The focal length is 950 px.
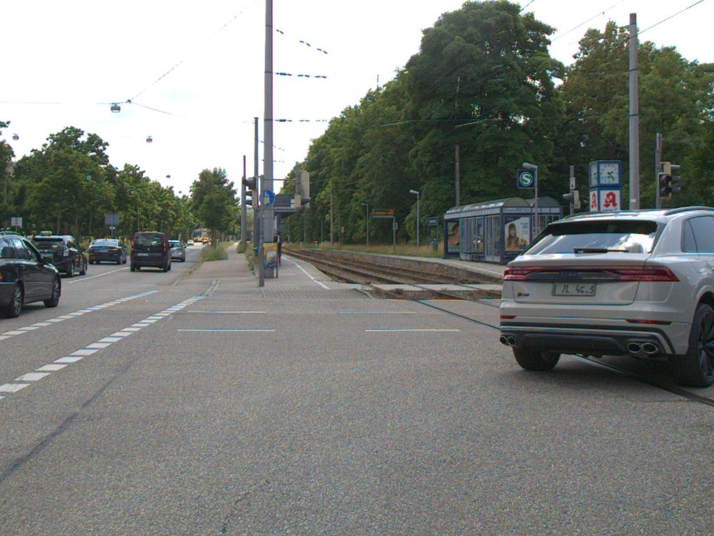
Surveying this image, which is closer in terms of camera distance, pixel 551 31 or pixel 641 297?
pixel 641 297

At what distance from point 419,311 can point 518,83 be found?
6001 centimetres

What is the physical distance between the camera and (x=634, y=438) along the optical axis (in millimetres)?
6965

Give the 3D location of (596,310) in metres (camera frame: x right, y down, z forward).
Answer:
(2.21, 0.37, 8.98)

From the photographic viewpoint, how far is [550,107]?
75520 millimetres

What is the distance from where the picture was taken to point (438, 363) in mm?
11073

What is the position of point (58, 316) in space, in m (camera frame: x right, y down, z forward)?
(-5.34, 0.84, 16.78)

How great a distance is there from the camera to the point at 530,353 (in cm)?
1005

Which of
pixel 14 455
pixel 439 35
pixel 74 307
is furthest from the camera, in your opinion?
pixel 439 35

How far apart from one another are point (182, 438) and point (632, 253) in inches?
178

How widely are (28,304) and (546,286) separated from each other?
10965 millimetres

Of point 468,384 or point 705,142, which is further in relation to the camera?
point 705,142

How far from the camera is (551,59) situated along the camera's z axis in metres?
74.2

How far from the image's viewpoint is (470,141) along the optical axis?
74491 millimetres

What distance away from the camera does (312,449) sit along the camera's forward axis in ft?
22.1

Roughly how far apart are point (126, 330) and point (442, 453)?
901cm

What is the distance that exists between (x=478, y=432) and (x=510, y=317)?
2321 mm

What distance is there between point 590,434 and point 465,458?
1.19 meters

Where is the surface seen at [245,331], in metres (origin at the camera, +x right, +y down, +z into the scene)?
(-1.71, 0.93, 14.46)

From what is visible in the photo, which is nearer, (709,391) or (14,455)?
(14,455)

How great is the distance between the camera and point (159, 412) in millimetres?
7903

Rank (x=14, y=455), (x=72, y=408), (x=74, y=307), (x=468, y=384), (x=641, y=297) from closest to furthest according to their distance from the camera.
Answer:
1. (x=14, y=455)
2. (x=72, y=408)
3. (x=641, y=297)
4. (x=468, y=384)
5. (x=74, y=307)

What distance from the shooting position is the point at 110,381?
31.1 feet
